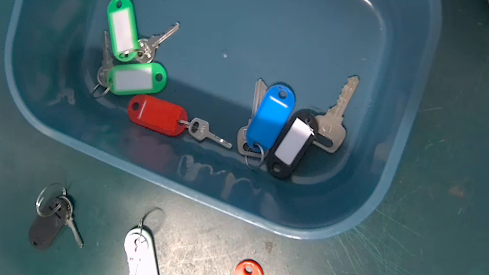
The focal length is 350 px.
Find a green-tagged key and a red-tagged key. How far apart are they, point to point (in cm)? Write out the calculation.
Green-tagged key: at (129, 78), depth ≈ 27.1 cm
Red-tagged key: at (153, 112), depth ≈ 26.5 cm
Gap in the image plane ≈ 3.2 cm
Depth gap = 27.1 − 26.5 = 0.6 cm
Total distance = √(gap in the image plane² + depth gap²) = √(3.2² + 0.6²) = 3.3 cm
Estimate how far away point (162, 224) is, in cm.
27.3
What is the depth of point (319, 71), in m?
0.25
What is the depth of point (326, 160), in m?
0.25
